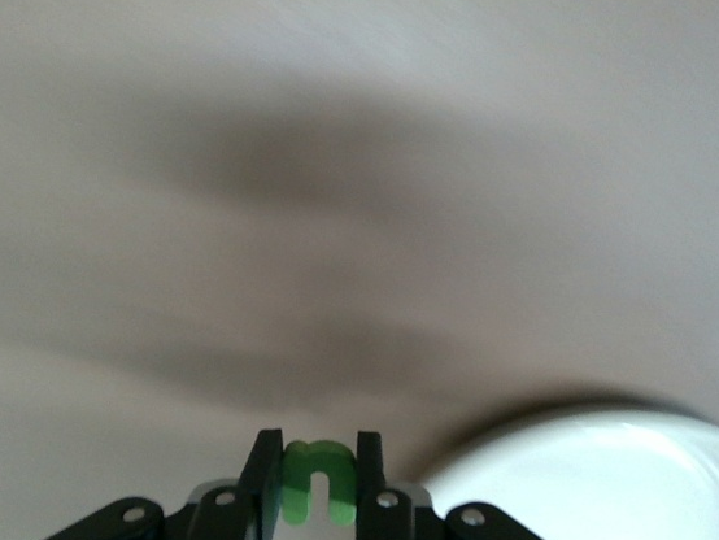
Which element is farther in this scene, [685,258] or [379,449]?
[685,258]

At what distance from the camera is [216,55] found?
0.172 m

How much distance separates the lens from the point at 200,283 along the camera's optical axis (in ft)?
0.655

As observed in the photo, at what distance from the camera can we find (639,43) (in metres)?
0.174

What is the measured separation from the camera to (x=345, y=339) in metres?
0.210

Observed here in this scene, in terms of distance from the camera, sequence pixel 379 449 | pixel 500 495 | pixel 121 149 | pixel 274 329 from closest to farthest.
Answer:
pixel 379 449 < pixel 121 149 < pixel 274 329 < pixel 500 495

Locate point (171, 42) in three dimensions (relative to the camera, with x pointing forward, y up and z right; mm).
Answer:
(170, 77, -64)

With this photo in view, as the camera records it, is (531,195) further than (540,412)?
No

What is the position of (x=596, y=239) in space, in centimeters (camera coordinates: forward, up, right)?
(19.8, 1.2, 9.3)

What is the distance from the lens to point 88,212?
18.9cm

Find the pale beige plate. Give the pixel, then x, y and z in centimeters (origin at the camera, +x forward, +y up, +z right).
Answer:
(611, 497), at (24.0, -11.0, 12.2)

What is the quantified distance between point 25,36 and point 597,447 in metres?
0.280

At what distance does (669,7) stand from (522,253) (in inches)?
3.79

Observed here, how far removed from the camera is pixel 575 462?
23.1cm

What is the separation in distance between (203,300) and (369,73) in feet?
0.354

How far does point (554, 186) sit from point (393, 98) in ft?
0.227

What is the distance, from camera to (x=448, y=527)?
4.23 inches

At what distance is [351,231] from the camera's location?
194 mm
